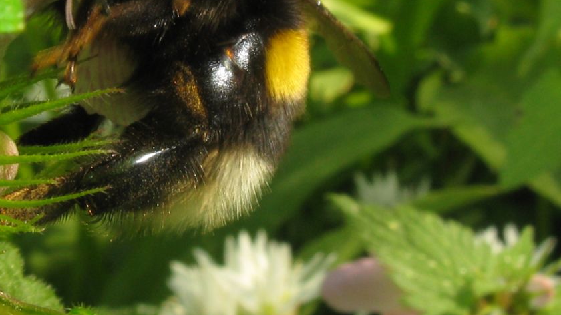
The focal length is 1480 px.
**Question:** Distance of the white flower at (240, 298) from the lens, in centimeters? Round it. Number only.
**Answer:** 27

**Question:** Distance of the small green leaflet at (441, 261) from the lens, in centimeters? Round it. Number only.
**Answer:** 22

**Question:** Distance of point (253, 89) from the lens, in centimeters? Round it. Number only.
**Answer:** 18

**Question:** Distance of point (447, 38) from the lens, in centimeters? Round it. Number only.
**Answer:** 38

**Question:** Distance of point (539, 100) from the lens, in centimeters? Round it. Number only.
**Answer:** 29

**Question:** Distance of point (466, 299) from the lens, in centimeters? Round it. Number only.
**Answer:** 21

